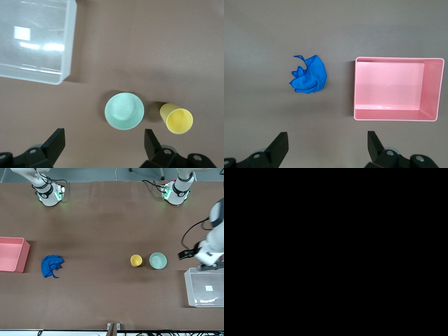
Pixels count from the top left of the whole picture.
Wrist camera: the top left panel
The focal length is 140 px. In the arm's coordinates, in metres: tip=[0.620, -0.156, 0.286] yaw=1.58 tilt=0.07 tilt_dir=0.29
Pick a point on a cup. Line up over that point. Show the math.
Cup: pixel (176, 120)
Where the gripper would land: (108, 91)
Gap right in the picture ≈ 0.209 m
Gap up in the picture ≈ -0.088 m
Picture right, in the arm's axes = (cos(yaw), sin(yaw)) = (cos(1.58), sin(1.58)) = (-0.009, 1.000)
Picture up, in the arm's axes = (-sin(yaw), cos(yaw)) = (-1.000, -0.009)
Move = gap right * picture right + gap up * picture up = 0.209 * (-0.009, 1.000) + (-0.088) * (-1.000, -0.009) = (0.086, 0.210) m
Goal = tip + move = (0.620, -0.156) + (0.086, 0.210) = (0.706, 0.054) m
Length of the move = sqrt(0.086^2 + 0.210^2) = 0.227 m
Lined up already (within 0.02 m)? 0.227 >= 0.02, so no
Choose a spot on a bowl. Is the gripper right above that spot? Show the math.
Bowl: pixel (124, 110)
Where the gripper would land: (108, 91)
Gap right in the picture ≈ 0.052 m
Gap up in the picture ≈ -0.068 m
Picture right, in the arm's axes = (cos(yaw), sin(yaw)) = (cos(1.58), sin(1.58)) = (-0.009, 1.000)
Picture up, in the arm's axes = (-sin(yaw), cos(yaw)) = (-1.000, -0.009)
Move = gap right * picture right + gap up * picture up = 0.052 * (-0.009, 1.000) + (-0.068) * (-1.000, -0.009) = (0.068, 0.053) m
Goal = tip + move = (0.620, -0.156) + (0.068, 0.053) = (0.688, -0.103) m
Length of the move = sqrt(0.068^2 + 0.053^2) = 0.086 m
Lined up (within 0.02 m)? 0.086 >= 0.02, so no
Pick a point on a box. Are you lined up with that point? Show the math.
Box: pixel (38, 52)
Where the gripper would land: (108, 91)
Gap right in the picture ≈ -0.211 m
Gap up in the picture ≈ 0.128 m
Picture right, in the arm's axes = (cos(yaw), sin(yaw)) = (cos(1.58), sin(1.58)) = (-0.009, 1.000)
Picture up, in the arm's axes = (-sin(yaw), cos(yaw)) = (-1.000, -0.009)
Move = gap right * picture right + gap up * picture up = -0.211 * (-0.009, 1.000) + 0.128 * (-1.000, -0.009) = (-0.126, -0.212) m
Goal = tip + move = (0.620, -0.156) + (-0.126, -0.212) = (0.494, -0.368) m
Length of the move = sqrt((-0.126)^2 + (-0.212)^2) = 0.247 m
Lined up (within 0.02 m)? 0.247 >= 0.02, so no
